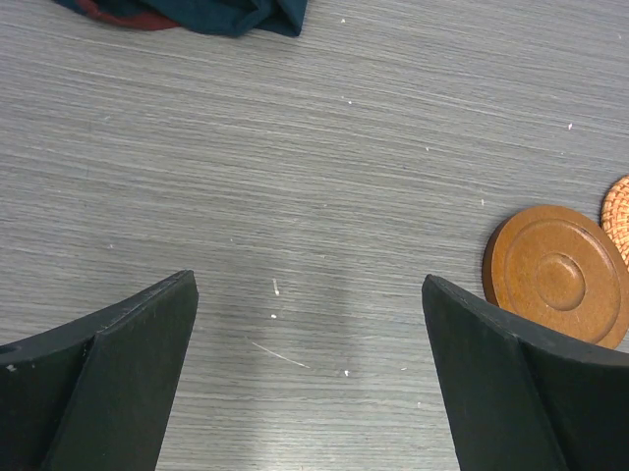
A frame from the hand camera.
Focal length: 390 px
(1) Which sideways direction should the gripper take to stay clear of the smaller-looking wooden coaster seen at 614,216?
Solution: left
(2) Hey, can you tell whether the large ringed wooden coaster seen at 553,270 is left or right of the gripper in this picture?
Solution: right
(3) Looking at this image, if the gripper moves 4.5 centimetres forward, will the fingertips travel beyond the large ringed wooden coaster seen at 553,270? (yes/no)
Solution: No
